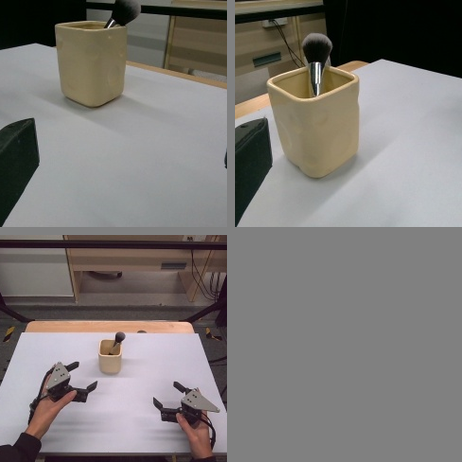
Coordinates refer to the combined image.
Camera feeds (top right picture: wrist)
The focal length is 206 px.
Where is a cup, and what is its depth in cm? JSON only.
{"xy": [315, 126], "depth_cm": 19.7}
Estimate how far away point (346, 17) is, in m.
1.334
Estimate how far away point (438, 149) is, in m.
0.284
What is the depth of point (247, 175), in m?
0.073
